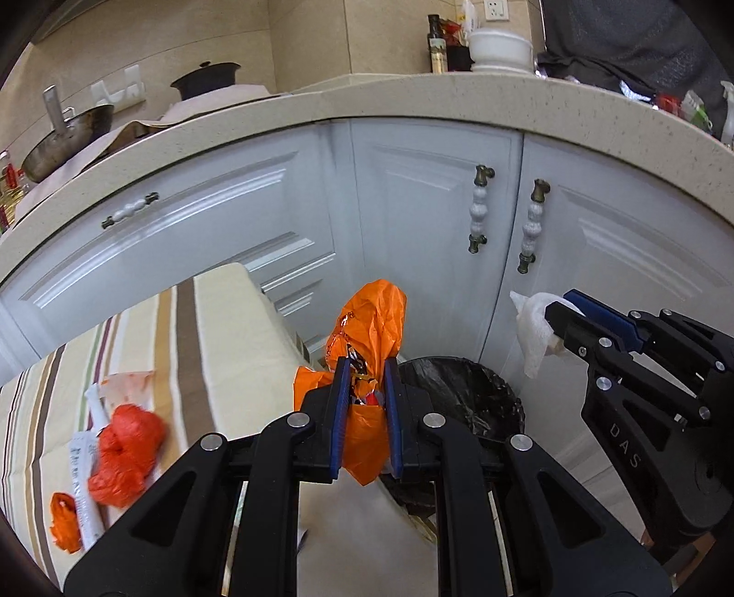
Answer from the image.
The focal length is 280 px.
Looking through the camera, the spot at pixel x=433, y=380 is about 48.5 cm away.
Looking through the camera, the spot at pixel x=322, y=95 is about 44.0 cm away.
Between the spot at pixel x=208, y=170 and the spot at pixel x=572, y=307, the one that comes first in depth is the spot at pixel x=572, y=307.
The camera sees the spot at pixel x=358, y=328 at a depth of 12.9 cm.
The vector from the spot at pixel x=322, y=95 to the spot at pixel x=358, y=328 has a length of 51.5 cm.
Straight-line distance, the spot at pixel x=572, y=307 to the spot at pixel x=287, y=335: 24.4 cm.
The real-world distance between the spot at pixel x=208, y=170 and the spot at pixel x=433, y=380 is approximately 55.2 cm.
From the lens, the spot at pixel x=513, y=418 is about 39.1 cm away.
